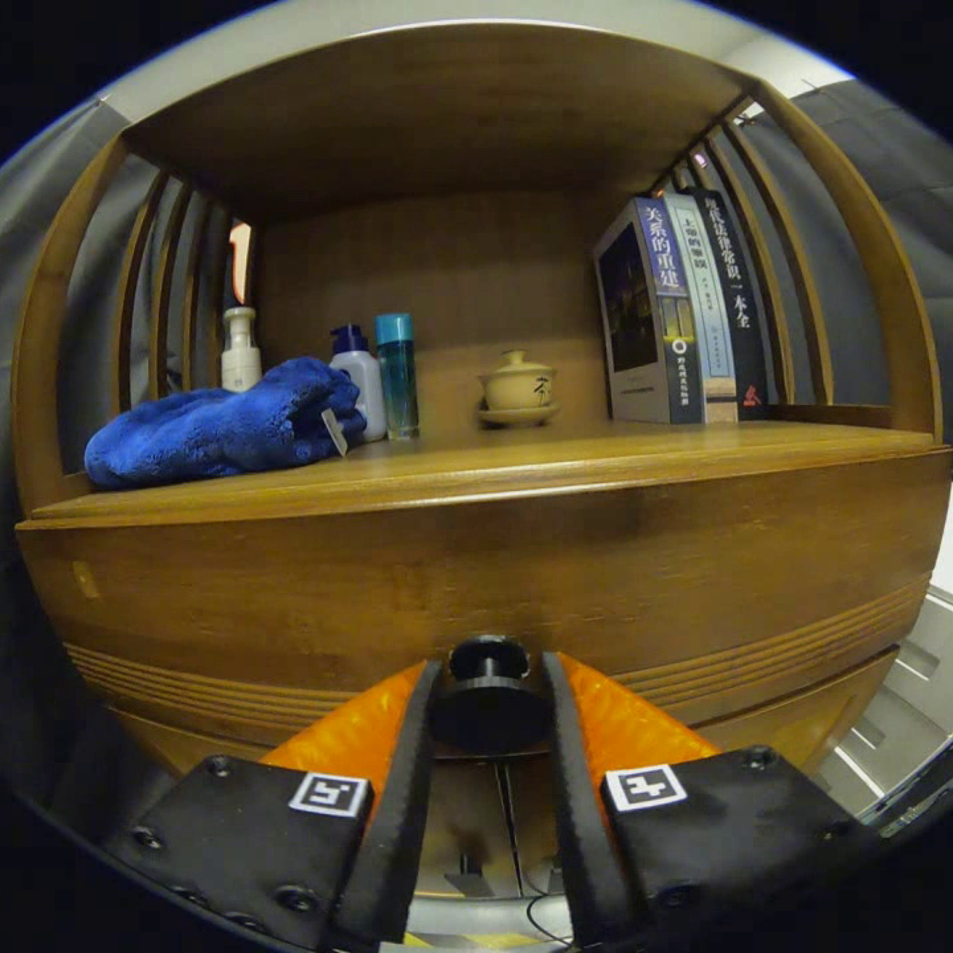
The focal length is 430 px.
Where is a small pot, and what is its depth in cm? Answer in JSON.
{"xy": [522, 381], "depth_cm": 42.7}
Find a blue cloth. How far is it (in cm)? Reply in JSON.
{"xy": [197, 434], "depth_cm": 20.6}
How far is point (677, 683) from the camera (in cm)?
17.2
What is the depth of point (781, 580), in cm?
16.5
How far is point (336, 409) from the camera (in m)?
0.33
